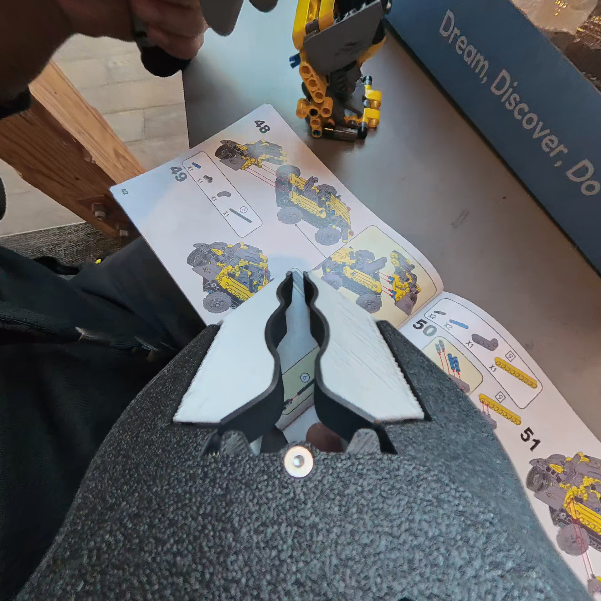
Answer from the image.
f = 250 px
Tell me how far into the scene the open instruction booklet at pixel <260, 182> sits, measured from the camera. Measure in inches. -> The camera is 6.9 inches from the open instruction booklet at pixel <260, 182>.
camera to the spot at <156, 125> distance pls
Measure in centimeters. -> Depth: 102.6 centimeters.
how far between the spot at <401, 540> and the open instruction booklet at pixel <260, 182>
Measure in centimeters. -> I'd say 18.5 centimeters.
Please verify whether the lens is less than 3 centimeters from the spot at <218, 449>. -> no
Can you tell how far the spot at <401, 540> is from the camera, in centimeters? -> 4.2 centimeters from the camera.
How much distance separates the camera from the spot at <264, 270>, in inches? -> Somewhere near 6.2 inches.
